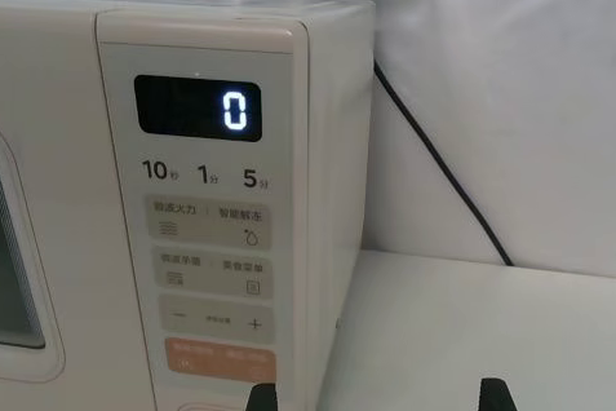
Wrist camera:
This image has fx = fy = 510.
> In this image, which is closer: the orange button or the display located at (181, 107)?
The display.
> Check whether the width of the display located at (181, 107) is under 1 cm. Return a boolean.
False
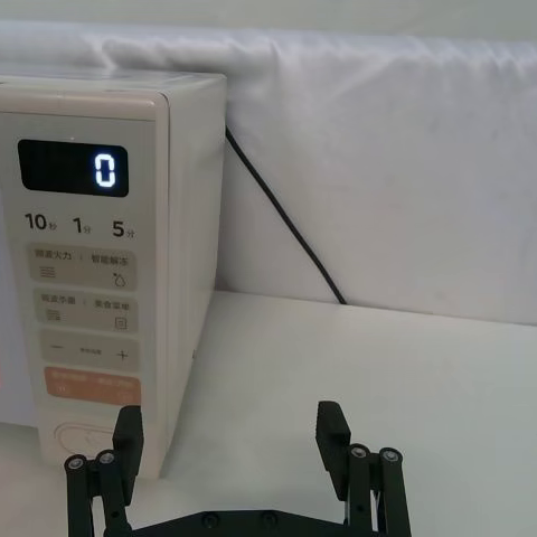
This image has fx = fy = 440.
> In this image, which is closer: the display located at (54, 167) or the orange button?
The display.
